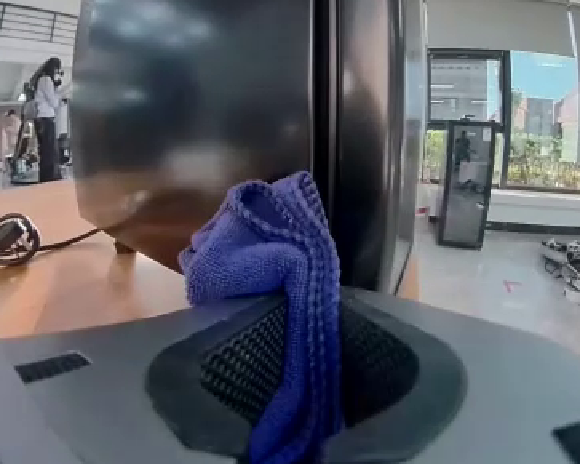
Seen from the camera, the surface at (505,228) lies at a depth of 2087 mm.
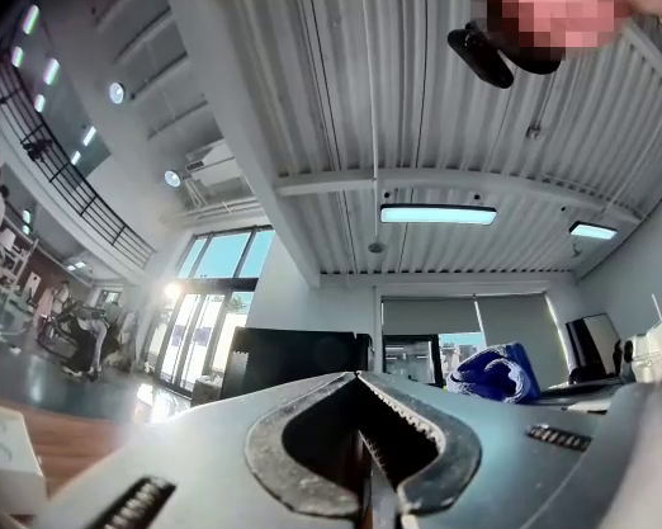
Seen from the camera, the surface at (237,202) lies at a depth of 5060 mm.
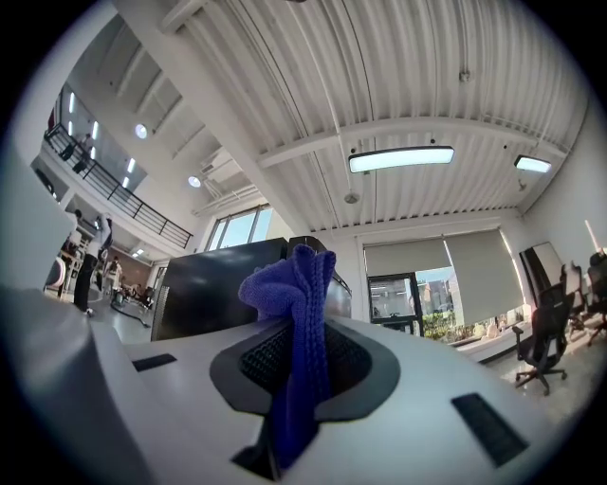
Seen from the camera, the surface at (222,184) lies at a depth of 5101 mm.
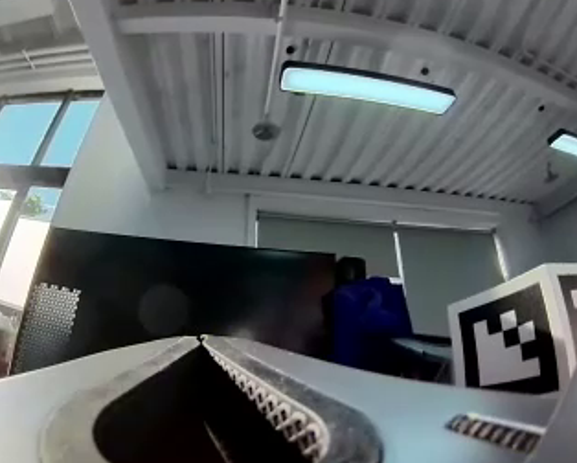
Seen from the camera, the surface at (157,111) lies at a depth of 2135 mm.
